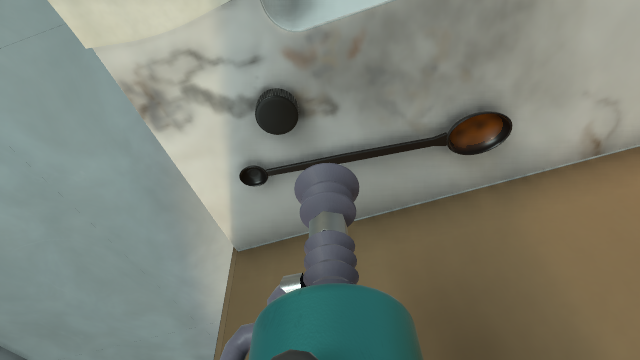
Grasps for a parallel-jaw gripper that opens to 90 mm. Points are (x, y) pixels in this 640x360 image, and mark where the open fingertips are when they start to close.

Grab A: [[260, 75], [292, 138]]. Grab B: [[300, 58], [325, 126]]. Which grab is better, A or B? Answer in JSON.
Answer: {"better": "A", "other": "misses"}

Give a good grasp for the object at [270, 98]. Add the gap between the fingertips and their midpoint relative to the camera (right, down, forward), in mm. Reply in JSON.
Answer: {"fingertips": [[241, 105], [313, 112]], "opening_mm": 54, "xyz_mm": [-32, -54, 246]}

